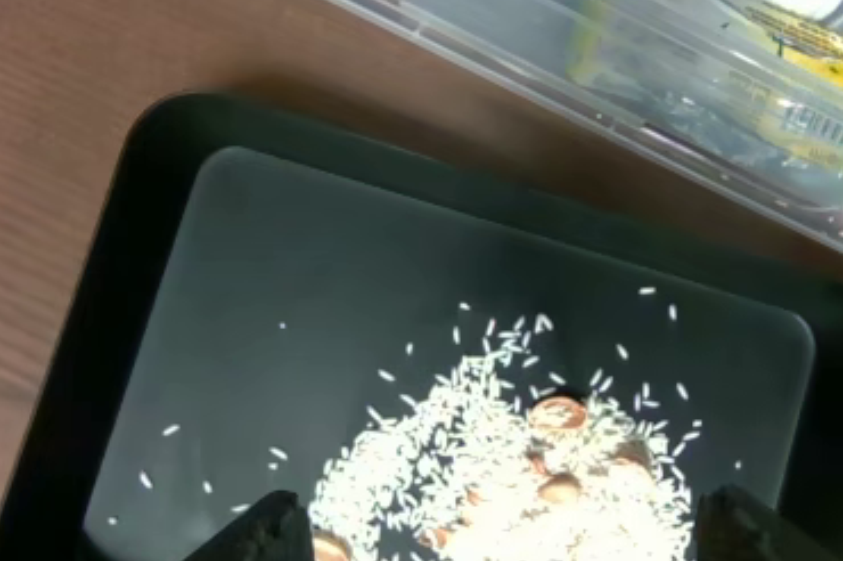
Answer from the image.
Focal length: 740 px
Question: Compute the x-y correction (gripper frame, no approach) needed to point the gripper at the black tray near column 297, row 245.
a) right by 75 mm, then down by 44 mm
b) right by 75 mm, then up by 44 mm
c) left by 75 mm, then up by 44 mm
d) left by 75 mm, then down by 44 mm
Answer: d

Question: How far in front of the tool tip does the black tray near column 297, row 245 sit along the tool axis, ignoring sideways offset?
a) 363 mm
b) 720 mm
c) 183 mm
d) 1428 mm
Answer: c

